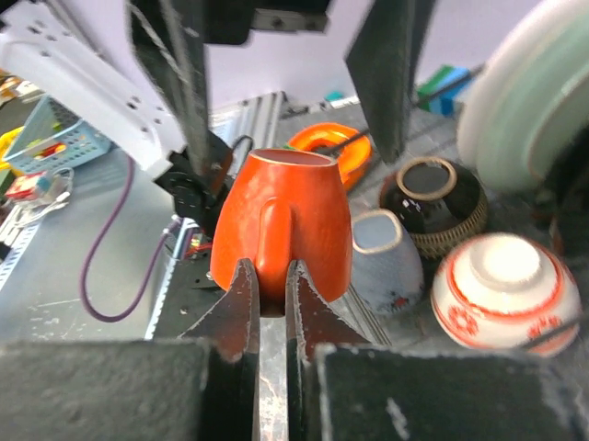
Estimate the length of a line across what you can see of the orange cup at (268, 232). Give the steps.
True span ≈ 5.9 cm
Opposite edges: (215, 232), (351, 232)
Span in the image = 351 - 215 = 136 px
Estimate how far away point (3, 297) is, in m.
0.644
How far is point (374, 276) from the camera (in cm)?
33.5
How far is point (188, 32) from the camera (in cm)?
14.6
